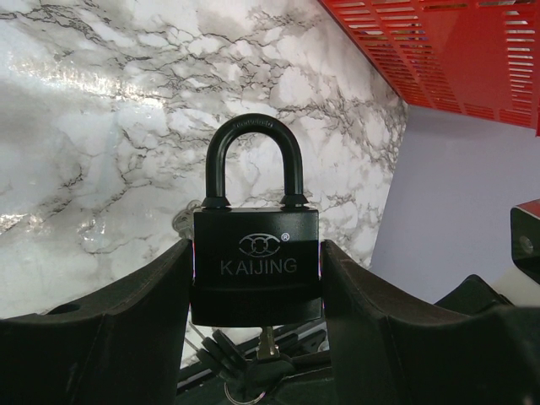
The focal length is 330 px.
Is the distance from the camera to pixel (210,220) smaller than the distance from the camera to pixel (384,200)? Yes
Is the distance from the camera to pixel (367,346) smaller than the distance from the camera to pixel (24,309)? Yes
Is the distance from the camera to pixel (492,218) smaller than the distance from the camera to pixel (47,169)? No
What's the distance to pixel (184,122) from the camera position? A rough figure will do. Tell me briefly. Pixel (184,122) is at a depth of 29 cm.
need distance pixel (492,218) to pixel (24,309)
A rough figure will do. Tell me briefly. The actual distance between pixel (492,218) and pixel (24,309) is close to 71 cm.
